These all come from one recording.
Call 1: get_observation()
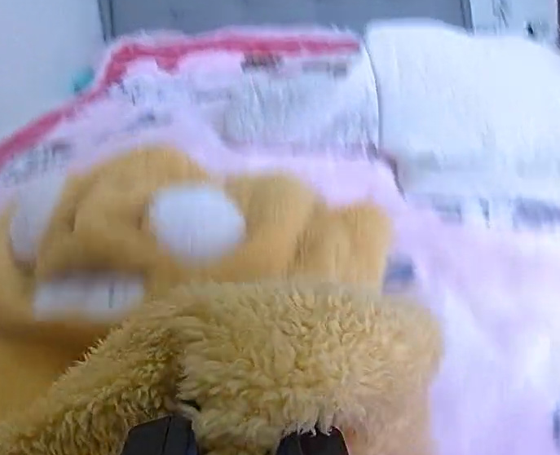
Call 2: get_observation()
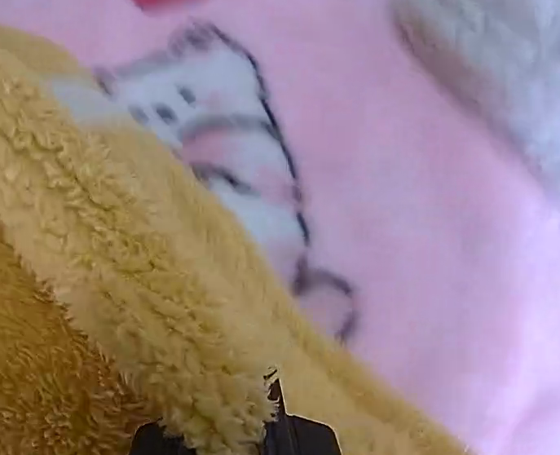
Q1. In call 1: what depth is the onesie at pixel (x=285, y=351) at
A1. 10.4 cm

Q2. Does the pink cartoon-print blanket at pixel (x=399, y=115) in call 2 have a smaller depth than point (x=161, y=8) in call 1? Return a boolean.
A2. True

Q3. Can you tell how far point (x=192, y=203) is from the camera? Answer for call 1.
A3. 42.7 cm

